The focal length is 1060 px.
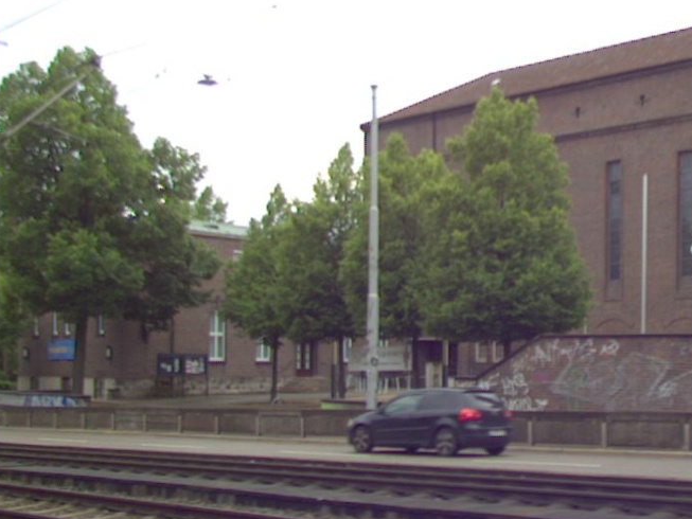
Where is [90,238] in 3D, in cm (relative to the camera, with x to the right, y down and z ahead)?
(-1132, -81, 5010)

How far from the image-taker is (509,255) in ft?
120

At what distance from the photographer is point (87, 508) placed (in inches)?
524

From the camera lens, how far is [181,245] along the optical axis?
47.8 metres

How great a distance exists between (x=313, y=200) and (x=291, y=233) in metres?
3.46

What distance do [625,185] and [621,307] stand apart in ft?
20.7

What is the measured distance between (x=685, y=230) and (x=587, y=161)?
7.32m

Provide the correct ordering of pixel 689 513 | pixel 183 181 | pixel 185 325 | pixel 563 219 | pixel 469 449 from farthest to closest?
pixel 185 325 > pixel 183 181 > pixel 563 219 > pixel 469 449 > pixel 689 513

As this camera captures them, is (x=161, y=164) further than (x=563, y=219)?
Yes

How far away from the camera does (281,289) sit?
46264mm

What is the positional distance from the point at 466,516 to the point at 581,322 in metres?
27.4

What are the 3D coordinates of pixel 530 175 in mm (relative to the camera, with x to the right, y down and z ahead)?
(6945, -3098, 39518)

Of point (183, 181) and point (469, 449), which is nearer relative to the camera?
point (469, 449)

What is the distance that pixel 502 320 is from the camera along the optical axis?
36358 millimetres

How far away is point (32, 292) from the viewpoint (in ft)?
156

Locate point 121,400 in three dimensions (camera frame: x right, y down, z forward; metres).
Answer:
(-10.92, 6.83, 53.77)

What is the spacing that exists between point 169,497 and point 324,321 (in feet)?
98.4

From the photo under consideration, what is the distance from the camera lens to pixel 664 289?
53185 mm

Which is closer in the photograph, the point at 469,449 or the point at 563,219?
the point at 469,449

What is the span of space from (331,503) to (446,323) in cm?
2325

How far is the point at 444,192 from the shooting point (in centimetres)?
4305

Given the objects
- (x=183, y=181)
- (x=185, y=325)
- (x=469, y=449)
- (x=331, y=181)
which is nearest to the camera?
(x=469, y=449)

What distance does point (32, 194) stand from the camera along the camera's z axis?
1883 inches
